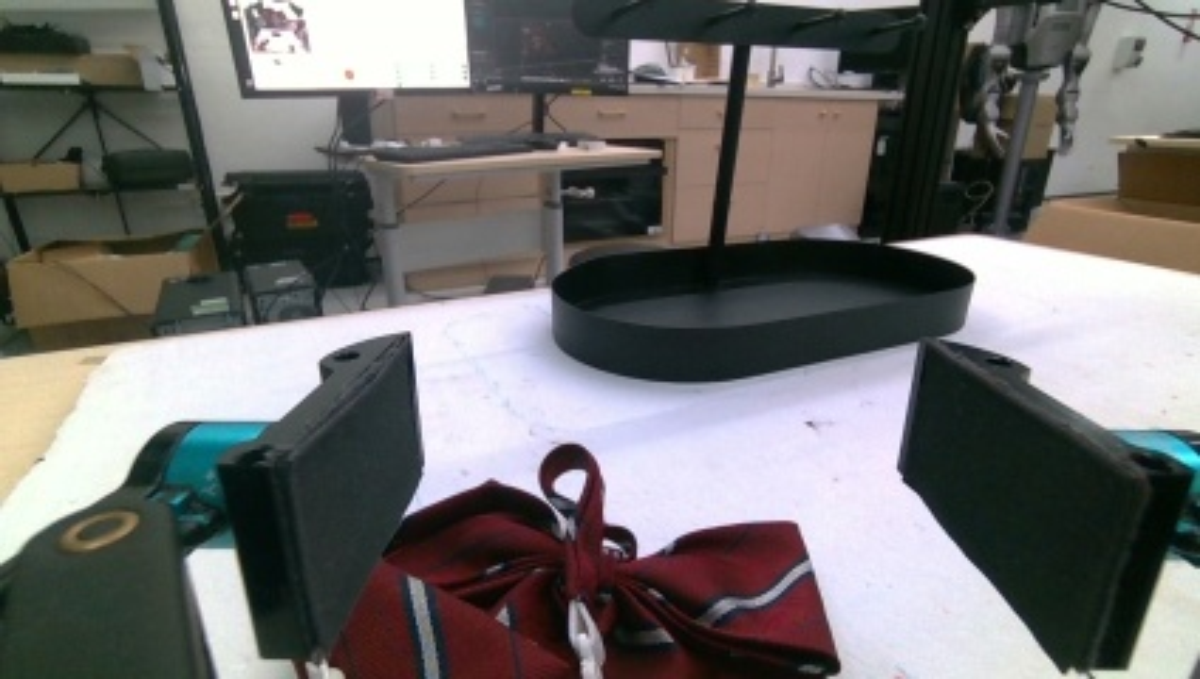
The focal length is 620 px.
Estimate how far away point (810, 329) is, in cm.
32.3
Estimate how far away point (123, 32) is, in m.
2.361
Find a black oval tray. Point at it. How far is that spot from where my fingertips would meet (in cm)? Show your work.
Where the fingertips would meet: pixel (656, 374), depth ≈ 11.2 cm
Black oval tray: pixel (765, 304), depth ≈ 43.6 cm
Forward = object depth - fingertip depth = 43.6 - 11.2 = 32.4 cm
Right of the fingertips ≈ 10.9 cm
Down from the fingertips ≈ -3.1 cm
Total distance = sqrt(forward^2 + right^2 + down^2) = sqrt(32.4^2 + 10.9^2 + (-3.1)^2) = 34.3 cm
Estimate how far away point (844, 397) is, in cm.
29.7
